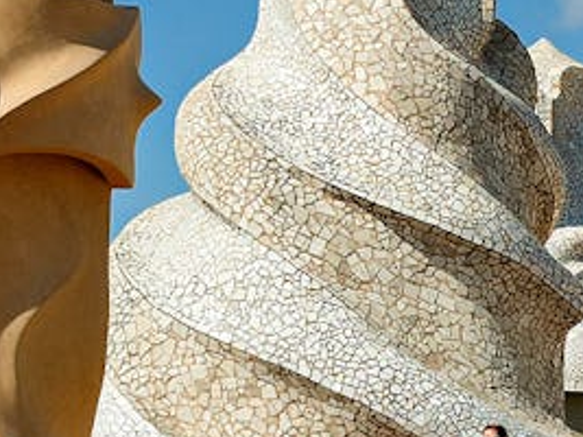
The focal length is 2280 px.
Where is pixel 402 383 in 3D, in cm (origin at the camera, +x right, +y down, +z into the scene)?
(51, 76, 1046)

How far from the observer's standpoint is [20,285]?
256 inches

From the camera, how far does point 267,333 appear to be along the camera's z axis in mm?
10518

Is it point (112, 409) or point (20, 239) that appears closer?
point (20, 239)

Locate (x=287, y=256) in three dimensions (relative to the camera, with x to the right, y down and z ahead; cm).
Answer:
(-2, 18, 1071)

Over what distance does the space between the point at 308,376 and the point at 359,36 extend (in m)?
1.79

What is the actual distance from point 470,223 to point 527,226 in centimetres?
98

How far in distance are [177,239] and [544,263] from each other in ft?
5.86

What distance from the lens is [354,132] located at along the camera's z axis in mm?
10914

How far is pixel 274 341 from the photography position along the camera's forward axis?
10490 millimetres

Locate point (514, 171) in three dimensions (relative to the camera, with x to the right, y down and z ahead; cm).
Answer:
(112, -24, 1146)

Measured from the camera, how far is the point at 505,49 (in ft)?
39.6

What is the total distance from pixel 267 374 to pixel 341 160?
109cm

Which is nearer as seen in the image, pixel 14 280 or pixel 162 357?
pixel 14 280

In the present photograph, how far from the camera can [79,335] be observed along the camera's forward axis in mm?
6637

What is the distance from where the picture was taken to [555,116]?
66.7 ft

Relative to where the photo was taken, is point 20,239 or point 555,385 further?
point 555,385

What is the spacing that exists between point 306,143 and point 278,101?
0.31 meters

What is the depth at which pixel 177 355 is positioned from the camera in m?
10.7

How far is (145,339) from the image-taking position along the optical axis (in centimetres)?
1081

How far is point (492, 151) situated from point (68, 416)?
16.3 ft
